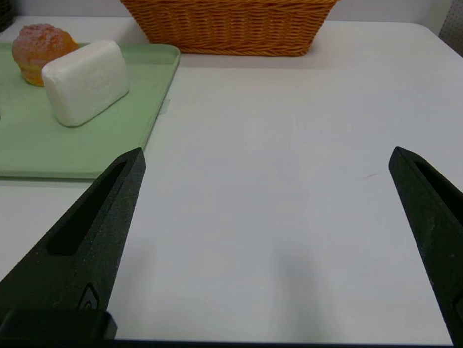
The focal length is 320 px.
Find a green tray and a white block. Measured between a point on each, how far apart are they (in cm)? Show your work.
Green tray: at (30, 147), depth ≈ 29.5 cm
White block: at (85, 78), depth ≈ 30.2 cm
Difference in the image plane ≈ 8.1 cm
Depth difference = 30.2 − 29.5 = 0.7 cm
Distance = √(difference in the image plane² + depth difference²) = √(8.1² + 0.7²) = 8.1 cm
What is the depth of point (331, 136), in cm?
31.5
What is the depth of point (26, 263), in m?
0.069
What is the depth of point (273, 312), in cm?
18.7
